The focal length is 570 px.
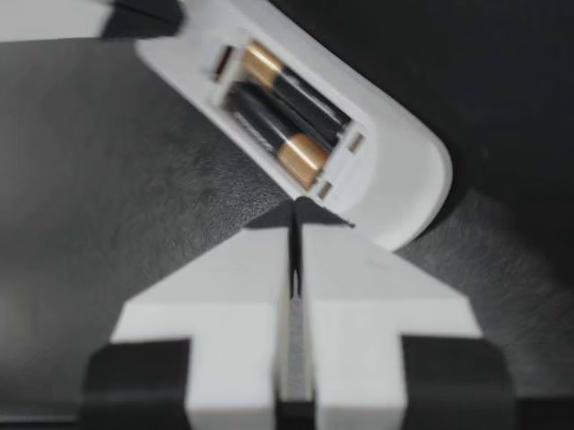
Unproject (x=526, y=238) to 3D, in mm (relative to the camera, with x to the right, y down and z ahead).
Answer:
(77, 5, 182)

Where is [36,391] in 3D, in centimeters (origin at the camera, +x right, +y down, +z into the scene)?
(-15.5, 10.5, 35.7)

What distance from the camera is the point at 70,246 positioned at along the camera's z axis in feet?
1.054

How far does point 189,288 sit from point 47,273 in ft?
0.963

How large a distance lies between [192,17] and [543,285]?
15.4 cm

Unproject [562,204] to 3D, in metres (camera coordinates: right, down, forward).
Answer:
(0.085, -0.006, 0.174)

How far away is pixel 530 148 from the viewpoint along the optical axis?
177mm

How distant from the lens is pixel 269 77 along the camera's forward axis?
20.2 centimetres

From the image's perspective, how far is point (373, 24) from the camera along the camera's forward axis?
0.652 ft

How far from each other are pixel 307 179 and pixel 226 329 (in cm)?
13.4

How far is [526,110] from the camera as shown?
0.575ft

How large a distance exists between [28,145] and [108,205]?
0.075 m

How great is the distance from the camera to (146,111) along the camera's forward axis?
0.272m

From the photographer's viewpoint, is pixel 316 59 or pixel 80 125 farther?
pixel 80 125

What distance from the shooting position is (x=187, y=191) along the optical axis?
0.264 metres

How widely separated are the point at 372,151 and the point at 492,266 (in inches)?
2.20

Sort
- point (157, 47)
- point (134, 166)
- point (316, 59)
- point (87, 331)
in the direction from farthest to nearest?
point (87, 331), point (134, 166), point (157, 47), point (316, 59)

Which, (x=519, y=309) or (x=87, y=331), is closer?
(x=519, y=309)

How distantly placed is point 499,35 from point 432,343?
0.471ft

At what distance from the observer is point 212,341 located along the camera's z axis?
6.3 cm

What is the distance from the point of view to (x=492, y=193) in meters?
0.186

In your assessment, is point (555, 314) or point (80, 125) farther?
point (80, 125)

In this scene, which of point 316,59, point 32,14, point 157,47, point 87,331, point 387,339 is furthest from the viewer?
point 87,331
